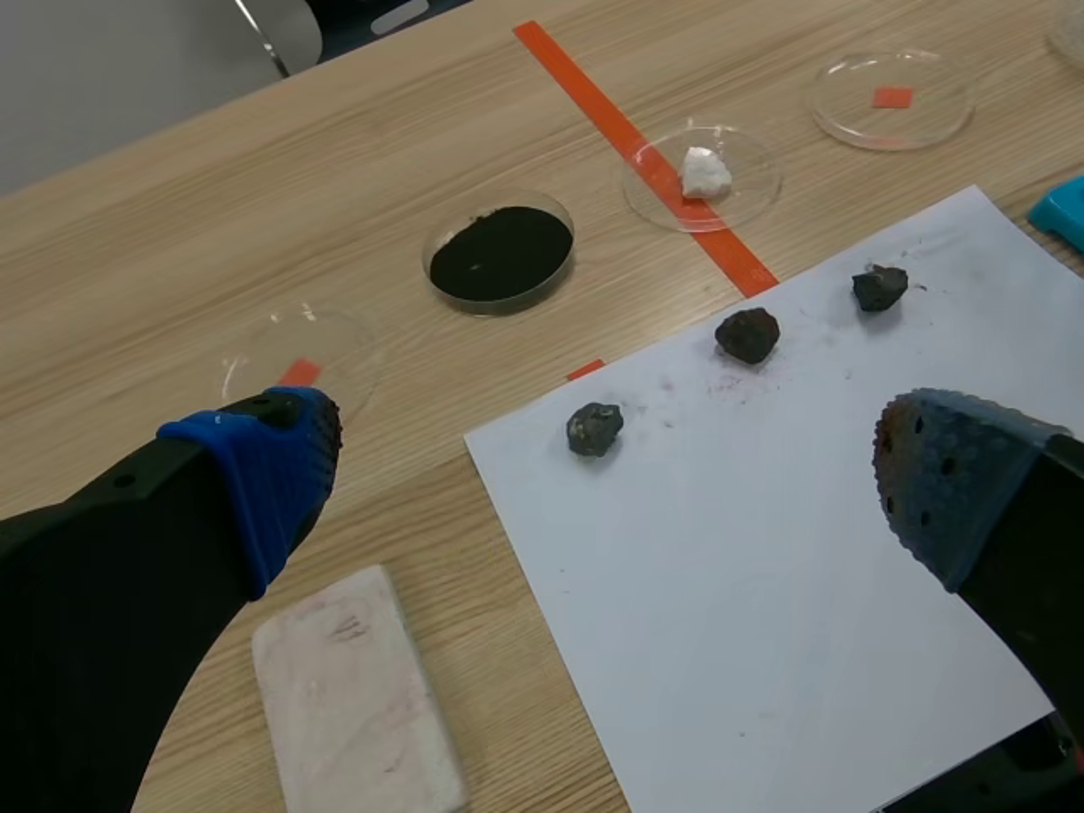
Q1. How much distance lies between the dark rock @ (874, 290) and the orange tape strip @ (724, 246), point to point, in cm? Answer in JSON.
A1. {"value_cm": 8.4}

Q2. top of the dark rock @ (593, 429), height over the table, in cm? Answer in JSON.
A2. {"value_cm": 2.0}

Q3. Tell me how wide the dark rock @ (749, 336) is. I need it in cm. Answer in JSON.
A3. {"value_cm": 2.7}

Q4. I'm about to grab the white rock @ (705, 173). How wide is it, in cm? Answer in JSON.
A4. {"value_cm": 2.7}

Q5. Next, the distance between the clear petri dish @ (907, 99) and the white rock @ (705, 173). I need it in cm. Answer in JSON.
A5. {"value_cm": 14.2}

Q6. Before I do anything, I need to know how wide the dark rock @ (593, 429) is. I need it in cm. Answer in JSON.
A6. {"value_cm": 2.4}

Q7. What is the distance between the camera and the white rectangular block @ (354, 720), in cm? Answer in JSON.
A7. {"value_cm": 25.0}

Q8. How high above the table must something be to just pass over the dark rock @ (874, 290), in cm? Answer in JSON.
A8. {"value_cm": 1.8}

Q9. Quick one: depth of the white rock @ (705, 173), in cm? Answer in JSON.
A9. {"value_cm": 37.9}

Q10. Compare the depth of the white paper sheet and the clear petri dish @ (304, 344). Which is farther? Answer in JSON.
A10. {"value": "clear petri dish"}

